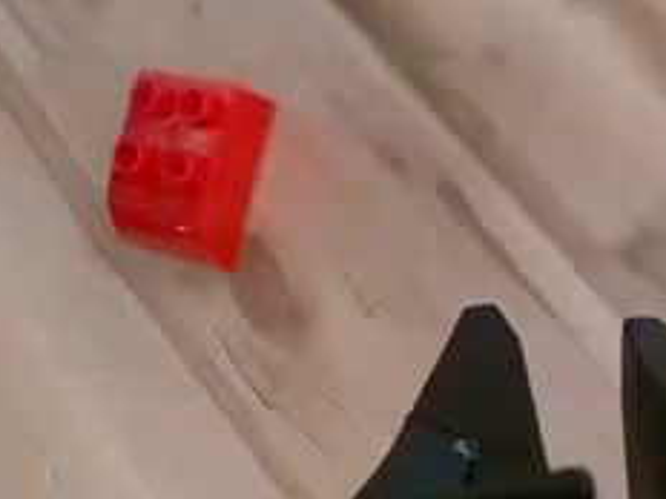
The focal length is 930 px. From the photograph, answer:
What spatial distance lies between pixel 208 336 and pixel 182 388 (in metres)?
0.01

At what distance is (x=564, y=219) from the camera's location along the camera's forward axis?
218 mm

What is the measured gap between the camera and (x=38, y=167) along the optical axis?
303 millimetres

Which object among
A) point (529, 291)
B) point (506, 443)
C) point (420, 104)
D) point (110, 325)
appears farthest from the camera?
point (110, 325)

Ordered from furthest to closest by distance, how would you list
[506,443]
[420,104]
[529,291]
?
[420,104], [529,291], [506,443]

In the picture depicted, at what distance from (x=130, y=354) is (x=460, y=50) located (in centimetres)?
12.4

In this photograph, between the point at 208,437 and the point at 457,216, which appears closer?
the point at 457,216

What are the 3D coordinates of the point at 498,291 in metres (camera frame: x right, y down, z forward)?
(0.040, 0.010, 0.225)

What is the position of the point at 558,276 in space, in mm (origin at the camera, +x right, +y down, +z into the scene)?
(53, 7, 217)

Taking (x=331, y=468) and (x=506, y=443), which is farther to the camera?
(x=331, y=468)

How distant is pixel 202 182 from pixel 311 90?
38 millimetres

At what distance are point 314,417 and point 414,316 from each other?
37 mm

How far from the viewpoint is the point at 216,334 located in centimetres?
26.4

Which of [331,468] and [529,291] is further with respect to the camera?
[331,468]

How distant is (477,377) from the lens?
0.09m

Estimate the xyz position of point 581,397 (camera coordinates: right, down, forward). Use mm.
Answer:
(57, 34, 211)

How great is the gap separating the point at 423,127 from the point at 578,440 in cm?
8.7

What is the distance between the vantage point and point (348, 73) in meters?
0.25

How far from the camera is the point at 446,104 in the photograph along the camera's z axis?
23.7 cm

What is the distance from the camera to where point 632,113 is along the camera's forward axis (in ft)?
0.70

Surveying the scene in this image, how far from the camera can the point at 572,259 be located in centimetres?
21.6

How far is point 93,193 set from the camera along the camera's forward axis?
11.46 inches
